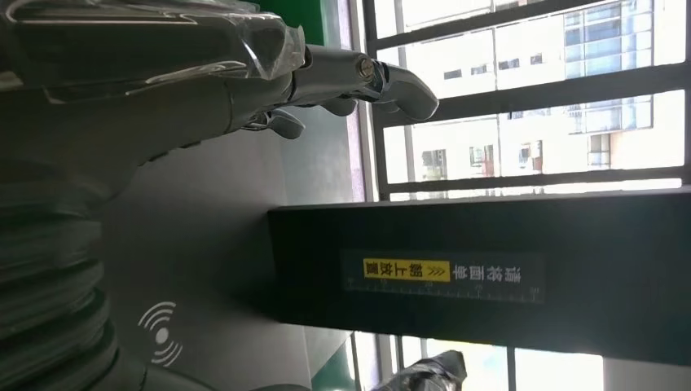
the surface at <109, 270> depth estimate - 239 mm
